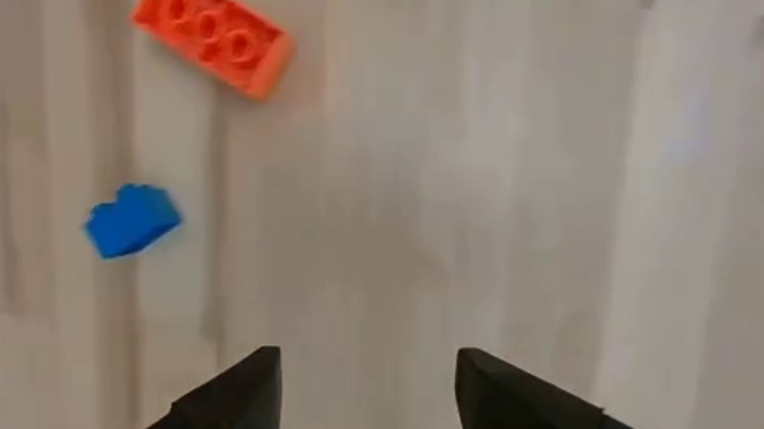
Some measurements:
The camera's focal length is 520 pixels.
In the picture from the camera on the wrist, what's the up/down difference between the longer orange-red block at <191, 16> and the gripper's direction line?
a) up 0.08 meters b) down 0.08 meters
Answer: a
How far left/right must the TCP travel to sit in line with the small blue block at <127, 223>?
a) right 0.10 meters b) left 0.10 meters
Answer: b
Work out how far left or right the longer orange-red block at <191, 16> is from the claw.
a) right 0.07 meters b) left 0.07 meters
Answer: b
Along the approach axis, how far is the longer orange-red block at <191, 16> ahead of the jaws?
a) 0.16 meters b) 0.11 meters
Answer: a
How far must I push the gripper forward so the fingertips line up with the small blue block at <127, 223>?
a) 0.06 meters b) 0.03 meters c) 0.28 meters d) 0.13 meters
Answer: d
